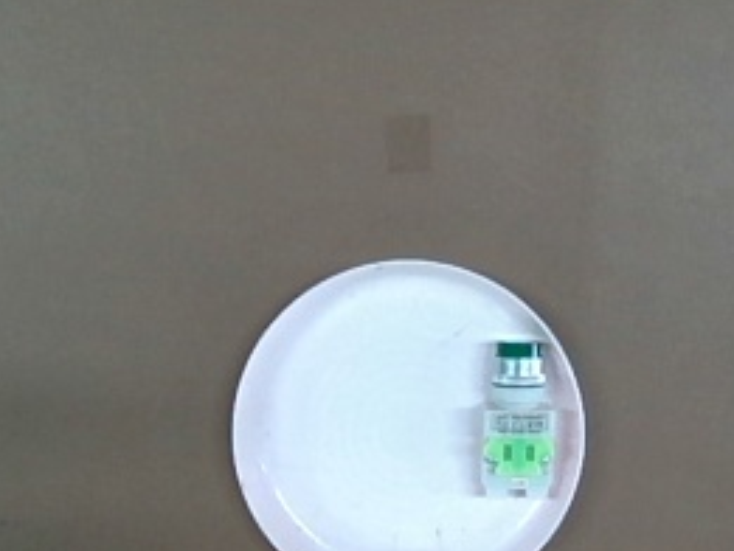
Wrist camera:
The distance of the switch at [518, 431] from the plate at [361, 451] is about 8.8 cm.
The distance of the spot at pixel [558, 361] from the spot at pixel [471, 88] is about 14.9 cm.
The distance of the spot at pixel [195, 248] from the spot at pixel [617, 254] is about 22.3 cm.
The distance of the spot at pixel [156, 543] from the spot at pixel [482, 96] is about 29.6 cm.
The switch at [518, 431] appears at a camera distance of 54.8 cm.
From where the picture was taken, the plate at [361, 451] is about 58.1 cm away.
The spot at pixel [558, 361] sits 56.2 cm from the camera.
